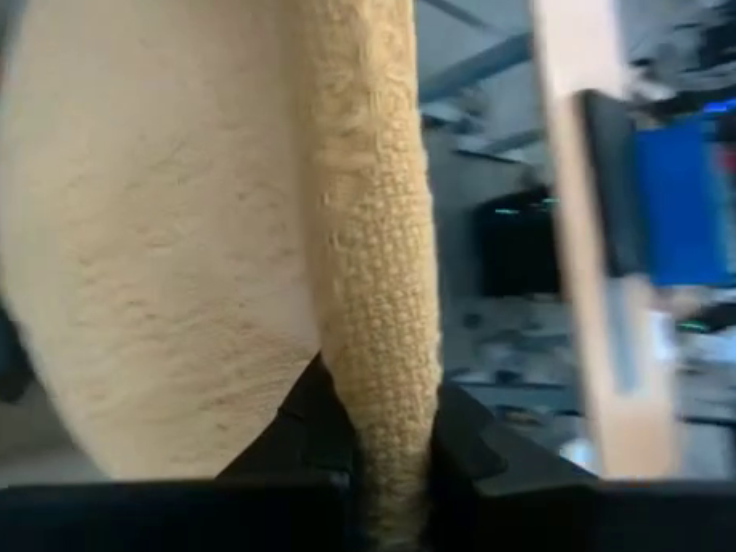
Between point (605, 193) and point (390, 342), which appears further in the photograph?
point (605, 193)

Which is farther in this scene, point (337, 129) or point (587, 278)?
point (587, 278)

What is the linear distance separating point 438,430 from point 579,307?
1.421 metres

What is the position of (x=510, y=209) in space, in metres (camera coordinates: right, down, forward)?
(0.580, -0.274, 2.207)

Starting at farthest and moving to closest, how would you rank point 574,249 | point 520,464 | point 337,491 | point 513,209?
point 513,209
point 574,249
point 520,464
point 337,491

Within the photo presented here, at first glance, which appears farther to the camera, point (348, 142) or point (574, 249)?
point (574, 249)

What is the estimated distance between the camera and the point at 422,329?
8.1 centimetres

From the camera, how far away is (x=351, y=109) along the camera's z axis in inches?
3.06

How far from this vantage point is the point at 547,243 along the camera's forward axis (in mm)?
2159

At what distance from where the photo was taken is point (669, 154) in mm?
1631

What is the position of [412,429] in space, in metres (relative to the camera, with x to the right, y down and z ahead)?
(0.006, 0.021, 0.073)

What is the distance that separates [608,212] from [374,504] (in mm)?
1538

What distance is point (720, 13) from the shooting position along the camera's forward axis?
2659 millimetres

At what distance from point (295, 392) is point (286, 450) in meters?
0.020

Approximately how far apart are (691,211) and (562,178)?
1.807 feet

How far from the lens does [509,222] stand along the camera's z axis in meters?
2.201

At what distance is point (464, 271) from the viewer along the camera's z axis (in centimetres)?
225.4

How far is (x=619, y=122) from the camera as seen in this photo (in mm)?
1569

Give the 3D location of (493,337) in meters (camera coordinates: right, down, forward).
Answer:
(0.533, 0.267, 2.307)

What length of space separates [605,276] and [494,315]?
0.868 m

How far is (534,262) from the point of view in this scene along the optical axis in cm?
220.4

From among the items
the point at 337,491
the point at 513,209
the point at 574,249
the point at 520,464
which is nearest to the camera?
the point at 337,491
